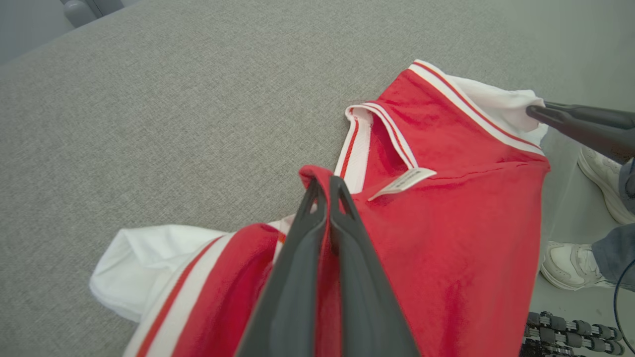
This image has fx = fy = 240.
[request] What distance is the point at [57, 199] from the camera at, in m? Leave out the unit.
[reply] 0.14
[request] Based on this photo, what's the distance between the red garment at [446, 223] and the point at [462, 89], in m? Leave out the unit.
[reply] 0.13
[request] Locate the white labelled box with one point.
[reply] no white labelled box visible
